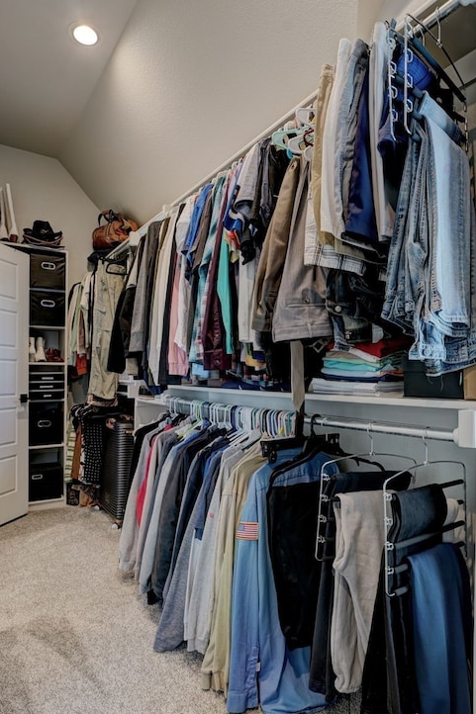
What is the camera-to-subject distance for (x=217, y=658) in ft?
4.92

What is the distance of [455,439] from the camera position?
1.11 m

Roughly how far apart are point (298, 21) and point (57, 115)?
2201 millimetres

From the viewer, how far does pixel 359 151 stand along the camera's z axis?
3.76 ft

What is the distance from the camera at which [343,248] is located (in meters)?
1.16

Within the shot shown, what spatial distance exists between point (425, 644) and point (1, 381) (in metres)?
3.08

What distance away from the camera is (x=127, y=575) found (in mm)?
2384

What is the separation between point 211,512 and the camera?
1.63m

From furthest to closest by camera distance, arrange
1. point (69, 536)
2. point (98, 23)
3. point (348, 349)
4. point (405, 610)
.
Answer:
point (69, 536)
point (98, 23)
point (348, 349)
point (405, 610)

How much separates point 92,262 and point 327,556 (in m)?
3.46

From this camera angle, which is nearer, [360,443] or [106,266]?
[360,443]

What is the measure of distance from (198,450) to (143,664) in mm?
843

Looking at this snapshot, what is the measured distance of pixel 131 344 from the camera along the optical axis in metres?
2.33

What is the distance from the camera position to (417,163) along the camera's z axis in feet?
3.66

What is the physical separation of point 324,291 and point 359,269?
0.11m

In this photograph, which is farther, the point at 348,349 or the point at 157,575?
the point at 157,575

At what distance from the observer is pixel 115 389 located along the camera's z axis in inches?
136

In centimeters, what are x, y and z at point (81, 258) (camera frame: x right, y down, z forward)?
(-149, -93, 414)

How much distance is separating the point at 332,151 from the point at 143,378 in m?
1.58

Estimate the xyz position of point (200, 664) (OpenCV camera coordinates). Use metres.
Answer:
(-0.15, 1.19, 1.66)

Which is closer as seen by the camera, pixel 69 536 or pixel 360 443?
pixel 360 443

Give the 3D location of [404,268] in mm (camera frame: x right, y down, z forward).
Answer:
(395, -210, 1093)

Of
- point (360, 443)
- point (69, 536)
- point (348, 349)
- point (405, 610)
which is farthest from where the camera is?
point (69, 536)
